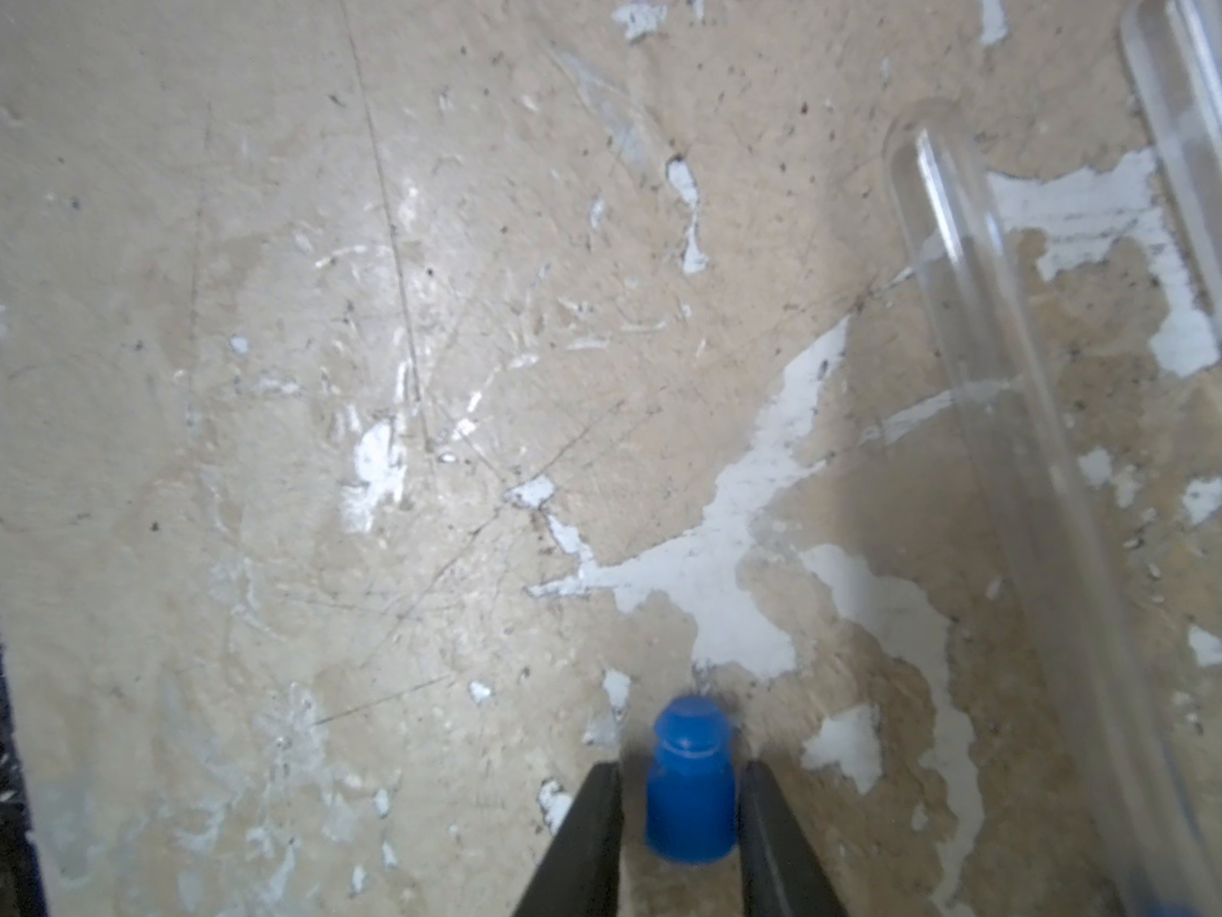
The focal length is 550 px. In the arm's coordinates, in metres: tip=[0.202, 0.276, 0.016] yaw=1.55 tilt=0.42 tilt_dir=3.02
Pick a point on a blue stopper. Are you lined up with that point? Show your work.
Blue stopper: at (688, 776)
Spot straight below the gripper: (679, 797)
Gap right in the image ~ 0.001 m
Gap up in the image ~ 0.007 m
Image right, in the arm's axes = (cos(yaw), sin(yaw)) = (cos(1.55), sin(1.55)) = (0.021, 1.000)
Image up, in the arm's axes = (-sin(yaw), cos(yaw)) = (-1.000, 0.021)
Move = gap right * image right + gap up * image up = 0.001 * (0.021, 1.000) + 0.007 * (-1.000, 0.021) = (-0.007, 0.001) m
Goal = tip + move = (0.202, 0.276) + (-0.007, 0.001) = (0.195, 0.277) m
Distance to move = sqrt((-0.007)**2 + 0.001**2) = 0.007 m
Lined up (within 0.02 m)? 0.007 < 0.02, so yes
